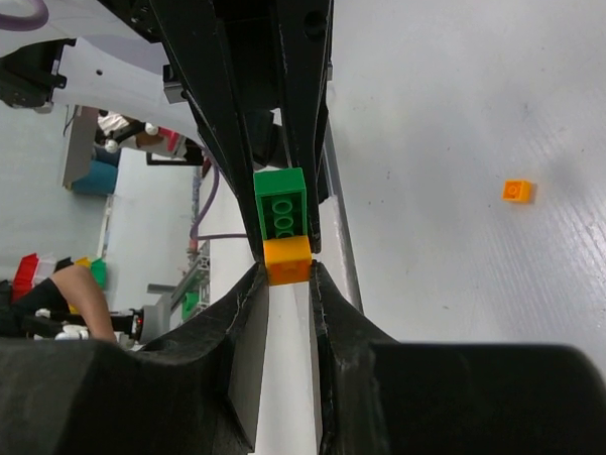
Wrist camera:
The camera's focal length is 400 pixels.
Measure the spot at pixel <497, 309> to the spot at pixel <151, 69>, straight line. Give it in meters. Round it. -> 0.43
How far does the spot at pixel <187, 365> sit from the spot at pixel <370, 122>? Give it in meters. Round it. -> 0.48
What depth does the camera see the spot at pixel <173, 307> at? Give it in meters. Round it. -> 1.12
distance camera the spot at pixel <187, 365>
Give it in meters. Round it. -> 0.04
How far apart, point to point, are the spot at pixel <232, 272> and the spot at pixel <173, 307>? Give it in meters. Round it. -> 0.39
